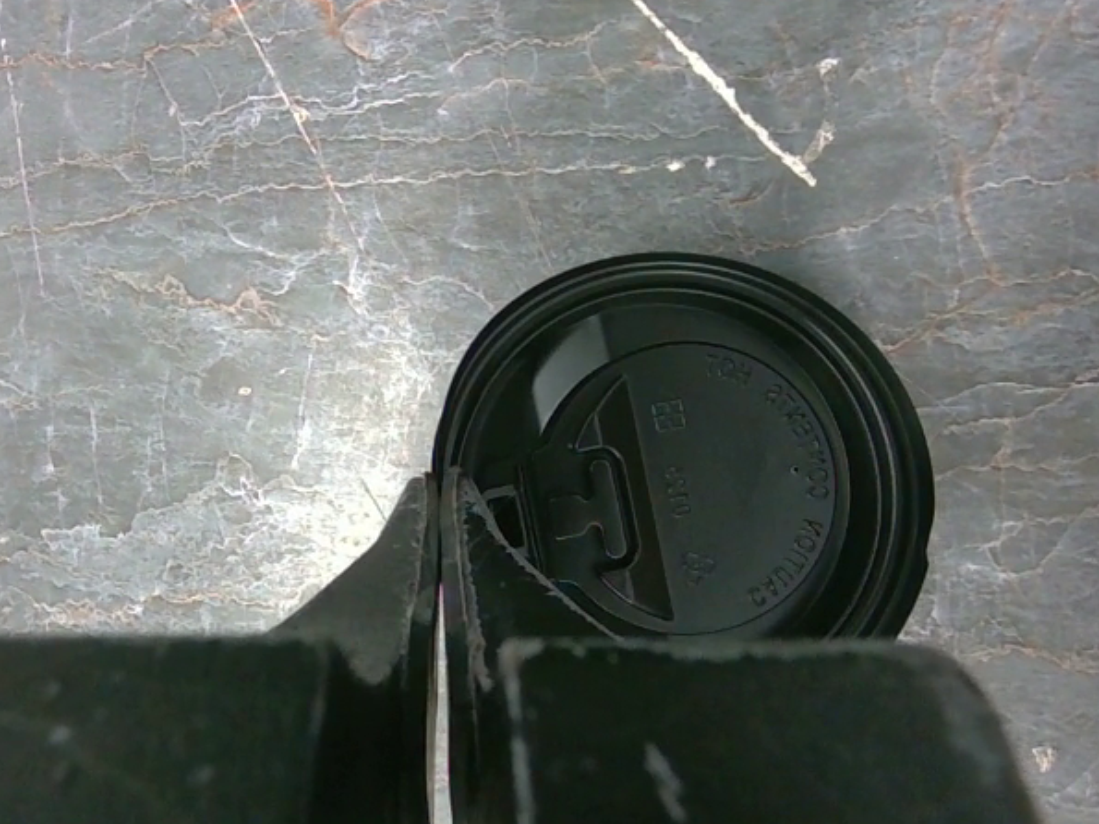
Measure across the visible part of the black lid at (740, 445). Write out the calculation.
Actual span ≈ 9.3 cm
Endpoints: (437, 440), (926, 449)
Span in pixels = √((926 − 437)² + (449 − 440)²) = 489 px
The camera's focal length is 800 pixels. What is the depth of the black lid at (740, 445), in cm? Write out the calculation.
Distance from the camera = focal length × actual span / span in pixels = 800 × 9.3 / 489 = 15.2 cm
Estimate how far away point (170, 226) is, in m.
0.205
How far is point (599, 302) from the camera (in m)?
0.159
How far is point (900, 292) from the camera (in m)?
0.158
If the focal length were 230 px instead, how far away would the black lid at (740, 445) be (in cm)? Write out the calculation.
Distance from the camera = focal length × actual span / span in pixels = 230 × 9.3 / 489 = 4.4 cm
